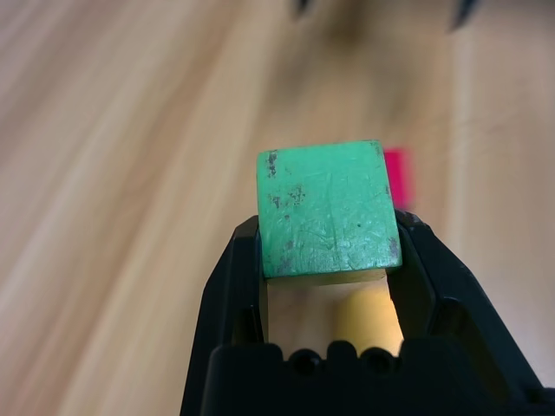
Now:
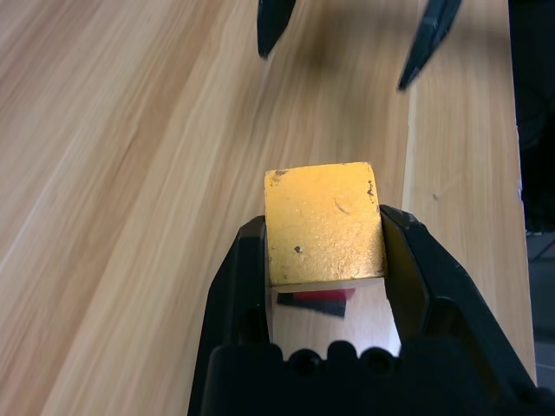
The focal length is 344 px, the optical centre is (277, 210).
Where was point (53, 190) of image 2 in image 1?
[105, 140]
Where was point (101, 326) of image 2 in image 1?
[149, 260]
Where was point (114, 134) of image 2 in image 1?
[161, 89]
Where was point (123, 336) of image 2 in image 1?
[170, 269]
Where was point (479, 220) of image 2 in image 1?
[549, 150]
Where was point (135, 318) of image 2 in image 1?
[182, 252]
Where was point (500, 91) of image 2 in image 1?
out of view
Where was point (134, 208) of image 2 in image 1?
[181, 153]
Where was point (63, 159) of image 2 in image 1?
[114, 113]
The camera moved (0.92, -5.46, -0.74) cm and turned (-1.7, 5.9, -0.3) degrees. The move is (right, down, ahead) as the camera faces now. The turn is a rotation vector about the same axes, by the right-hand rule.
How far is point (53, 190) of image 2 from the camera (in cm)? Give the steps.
Match in image 1: (105, 140)
Lens distortion: small
Without the rotation = (105, 140) rotated by (1.7, -5.9, 0.3) degrees = (57, 124)
Parallax in y = 124 - 190 = -66 px
Pixels from centre = 124 - 210 = -86 px
Depth = (focal length * move down - pixels from centre * move ahead) / parallax = (344 * (-5.46) - (-86) * (-0.74)) / (-66) = (-1878.24 - 63.64) / (-66) = -1941.88 / (-66) = 29.4 cm
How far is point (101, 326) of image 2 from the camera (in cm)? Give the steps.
Match in image 1: (149, 260)
Lens distortion: small
Without the rotation = (149, 260) rotated by (1.7, -5.9, 0.3) degrees = (107, 251)
Parallax in y = 251 - 326 = -75 px
Pixels from centre = 251 - 210 = 41 px
Depth = (focal length * move down - pixels from centre * move ahead) / parallax = (344 * (-5.46) - 41 * (-0.74)) / (-75) = (-1878.24 - (-30.34)) / (-75) = -1847.9 / (-75) = 24.6 cm
